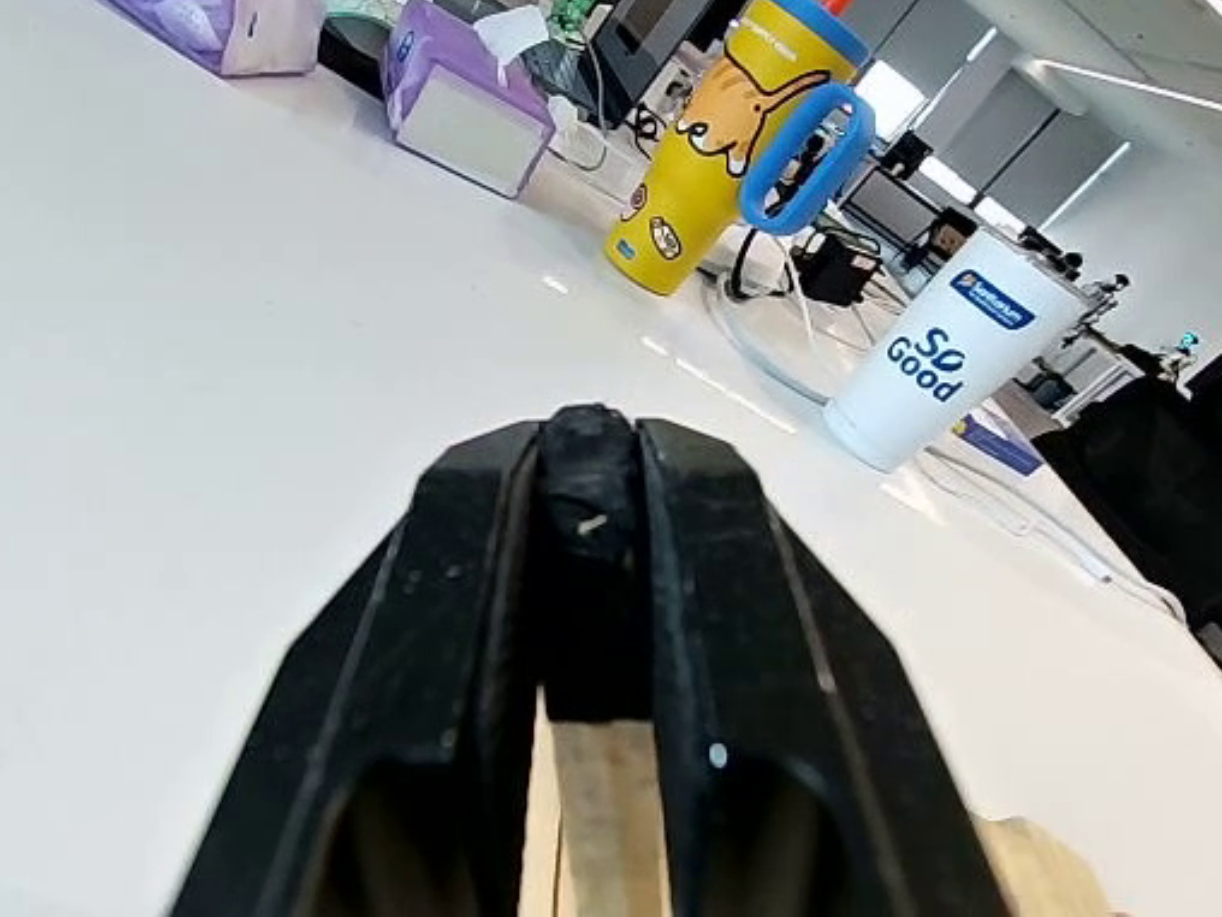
Q: Which way in the image should the yellow cup be dragged so it ends up nearer the white tumbler, right or left?
A: right
Q: A tool is carried from the yellow cup straight over to the white tumbler. Does it head left or right in the picture?
A: right
